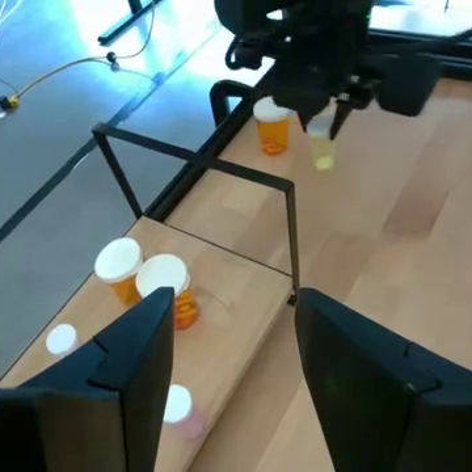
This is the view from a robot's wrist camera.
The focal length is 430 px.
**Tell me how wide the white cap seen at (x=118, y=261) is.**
4.5 cm.

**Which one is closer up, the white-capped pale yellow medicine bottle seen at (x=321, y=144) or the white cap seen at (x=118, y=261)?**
The white cap.

